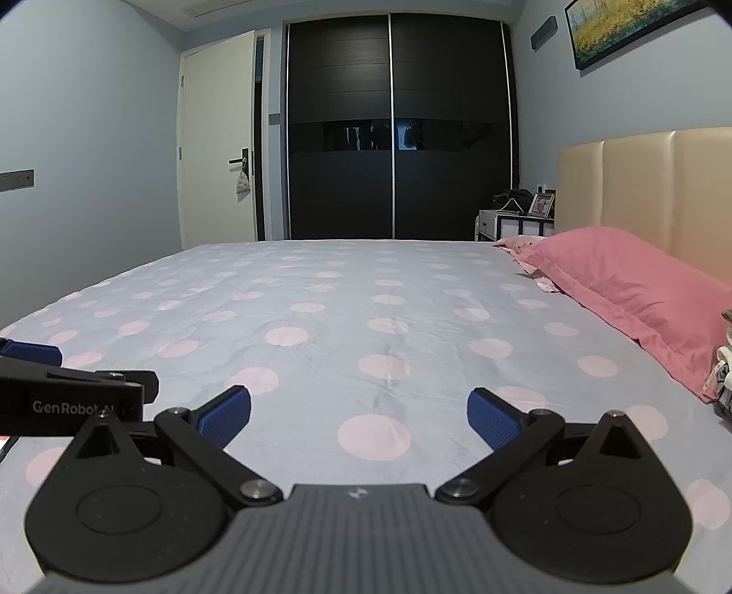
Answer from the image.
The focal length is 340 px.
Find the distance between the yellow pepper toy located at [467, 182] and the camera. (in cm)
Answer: Not visible
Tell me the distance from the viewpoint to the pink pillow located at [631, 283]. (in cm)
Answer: 56.6
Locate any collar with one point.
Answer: Not in this picture
